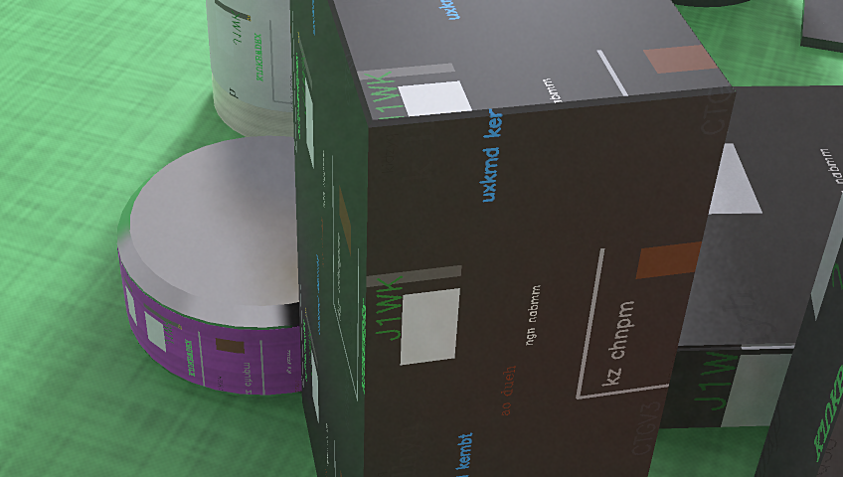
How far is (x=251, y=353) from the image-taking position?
354 mm

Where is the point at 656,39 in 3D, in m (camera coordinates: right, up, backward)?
(0.039, 0.033, -0.221)

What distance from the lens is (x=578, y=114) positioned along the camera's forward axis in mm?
207

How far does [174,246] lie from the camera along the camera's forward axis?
365 millimetres

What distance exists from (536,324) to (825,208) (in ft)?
0.624

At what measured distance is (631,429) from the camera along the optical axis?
0.856 feet

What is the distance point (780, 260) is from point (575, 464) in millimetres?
138

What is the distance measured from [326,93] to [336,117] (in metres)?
0.011

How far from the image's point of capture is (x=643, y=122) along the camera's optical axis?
0.691 feet

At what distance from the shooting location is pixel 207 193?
0.384 m

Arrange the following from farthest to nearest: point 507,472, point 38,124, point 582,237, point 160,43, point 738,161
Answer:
point 160,43 → point 38,124 → point 738,161 → point 507,472 → point 582,237

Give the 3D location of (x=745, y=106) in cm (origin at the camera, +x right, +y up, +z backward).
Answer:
(10.7, 4.4, -43.5)

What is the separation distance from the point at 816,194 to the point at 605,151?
0.682 feet

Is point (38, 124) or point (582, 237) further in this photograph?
point (38, 124)

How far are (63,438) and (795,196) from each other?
0.225m

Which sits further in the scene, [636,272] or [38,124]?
[38,124]

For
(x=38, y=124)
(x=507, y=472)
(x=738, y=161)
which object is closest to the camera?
(x=507, y=472)

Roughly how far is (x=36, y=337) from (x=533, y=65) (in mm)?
224

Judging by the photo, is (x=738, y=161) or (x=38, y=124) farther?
(x=38, y=124)

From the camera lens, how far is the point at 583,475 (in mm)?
267

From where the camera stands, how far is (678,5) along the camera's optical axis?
0.547 metres

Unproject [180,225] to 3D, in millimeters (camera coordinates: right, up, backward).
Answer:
(-68, 4, -372)

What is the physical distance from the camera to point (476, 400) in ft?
0.804
